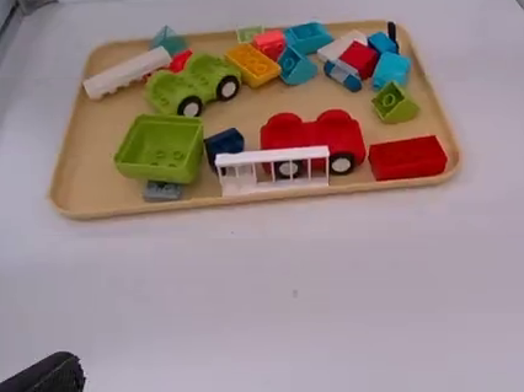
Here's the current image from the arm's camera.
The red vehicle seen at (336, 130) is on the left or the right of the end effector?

Right

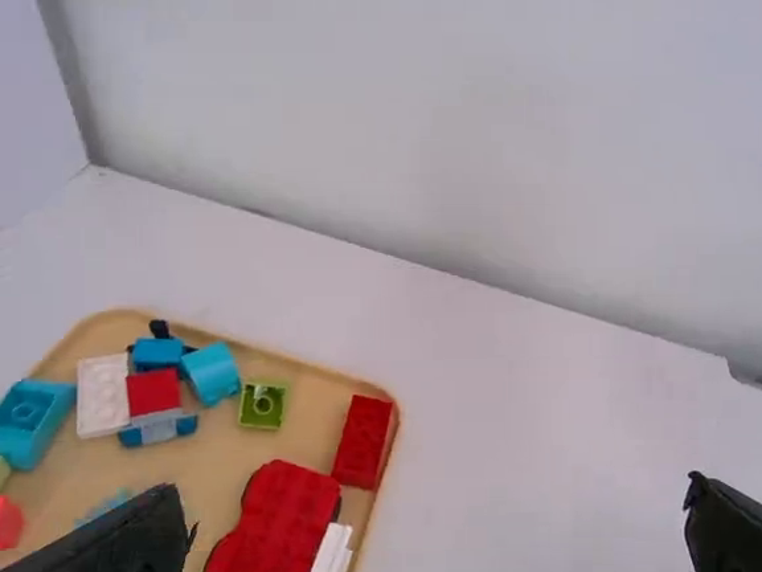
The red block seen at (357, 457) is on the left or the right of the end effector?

Left

